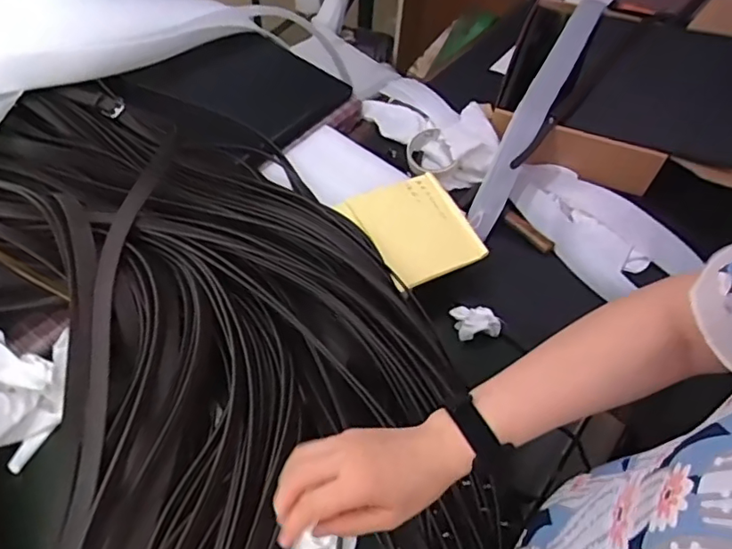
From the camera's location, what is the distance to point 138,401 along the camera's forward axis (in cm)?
57.4

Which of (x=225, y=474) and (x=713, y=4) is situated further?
(x=713, y=4)

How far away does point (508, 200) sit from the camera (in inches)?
31.78

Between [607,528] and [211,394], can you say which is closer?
[607,528]

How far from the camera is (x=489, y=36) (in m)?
1.044

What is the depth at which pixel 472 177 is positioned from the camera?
85.1 cm

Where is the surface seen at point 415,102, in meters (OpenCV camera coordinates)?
(0.082, -0.285, 0.928)

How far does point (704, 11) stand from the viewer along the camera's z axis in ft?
3.053

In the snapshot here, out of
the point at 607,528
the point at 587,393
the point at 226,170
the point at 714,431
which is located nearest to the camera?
the point at 714,431

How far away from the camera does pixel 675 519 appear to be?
0.260 meters

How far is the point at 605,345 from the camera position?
421mm

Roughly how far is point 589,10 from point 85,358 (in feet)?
3.061

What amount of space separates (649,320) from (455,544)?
0.275 meters

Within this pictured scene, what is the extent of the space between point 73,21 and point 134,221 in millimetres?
429

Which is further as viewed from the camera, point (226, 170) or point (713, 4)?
point (713, 4)

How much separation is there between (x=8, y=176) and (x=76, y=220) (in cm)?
16.8

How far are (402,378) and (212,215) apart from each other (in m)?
0.290

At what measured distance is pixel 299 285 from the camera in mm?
606

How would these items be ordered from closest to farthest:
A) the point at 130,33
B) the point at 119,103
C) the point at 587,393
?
1. the point at 587,393
2. the point at 119,103
3. the point at 130,33

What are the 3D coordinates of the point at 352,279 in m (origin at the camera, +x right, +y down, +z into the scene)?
(-0.015, 0.005, 0.610)

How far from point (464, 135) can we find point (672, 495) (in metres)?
0.664

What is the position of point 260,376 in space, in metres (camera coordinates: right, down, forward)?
(-0.109, 0.105, 0.576)

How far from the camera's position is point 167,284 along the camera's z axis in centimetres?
58.6
